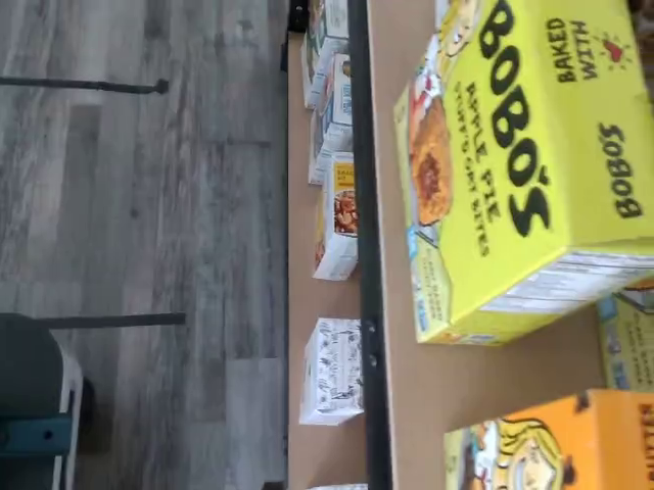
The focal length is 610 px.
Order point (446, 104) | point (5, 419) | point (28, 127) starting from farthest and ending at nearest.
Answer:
1. point (28, 127)
2. point (5, 419)
3. point (446, 104)

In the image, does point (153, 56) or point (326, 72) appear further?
point (153, 56)

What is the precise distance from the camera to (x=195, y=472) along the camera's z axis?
0.963 meters

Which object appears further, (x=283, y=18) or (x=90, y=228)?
(x=283, y=18)

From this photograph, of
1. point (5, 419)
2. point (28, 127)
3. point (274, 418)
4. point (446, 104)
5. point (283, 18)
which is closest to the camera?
point (446, 104)

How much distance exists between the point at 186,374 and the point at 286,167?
420mm

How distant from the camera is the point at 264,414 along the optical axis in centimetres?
100.8

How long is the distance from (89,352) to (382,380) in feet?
2.601

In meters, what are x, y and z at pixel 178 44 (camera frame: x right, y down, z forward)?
(-0.319, -0.429, 1.256)

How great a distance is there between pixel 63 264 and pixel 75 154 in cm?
21.6

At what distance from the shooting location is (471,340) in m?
0.330

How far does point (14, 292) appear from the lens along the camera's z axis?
40.50 inches

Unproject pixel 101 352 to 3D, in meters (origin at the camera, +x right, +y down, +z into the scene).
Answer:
(-0.382, 0.157, 1.010)

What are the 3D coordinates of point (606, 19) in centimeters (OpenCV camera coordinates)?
(10.3, -9.0, 23.6)

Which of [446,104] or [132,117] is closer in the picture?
[446,104]

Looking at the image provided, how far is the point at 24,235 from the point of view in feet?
3.497

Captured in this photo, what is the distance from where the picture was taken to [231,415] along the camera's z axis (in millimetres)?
1000

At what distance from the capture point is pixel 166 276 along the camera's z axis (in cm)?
106.9

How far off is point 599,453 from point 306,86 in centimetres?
101.0

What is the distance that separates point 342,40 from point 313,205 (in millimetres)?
276

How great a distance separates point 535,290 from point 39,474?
1.952 feet

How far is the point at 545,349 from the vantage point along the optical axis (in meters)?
0.348

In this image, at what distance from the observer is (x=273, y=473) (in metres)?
0.979
